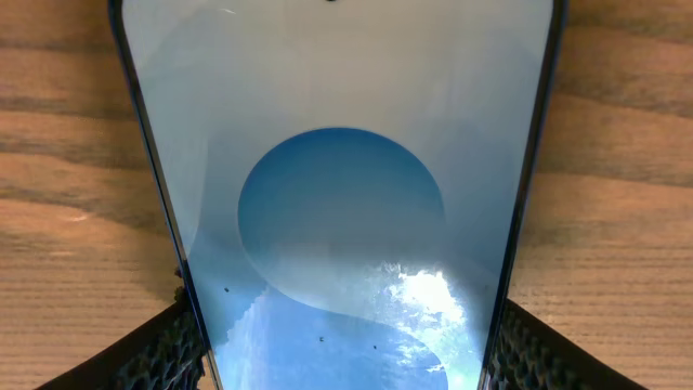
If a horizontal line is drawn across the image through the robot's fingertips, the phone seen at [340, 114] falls above it.
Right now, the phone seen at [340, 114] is 0.056 m from the gripper tips.
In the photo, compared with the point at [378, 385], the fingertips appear higher.
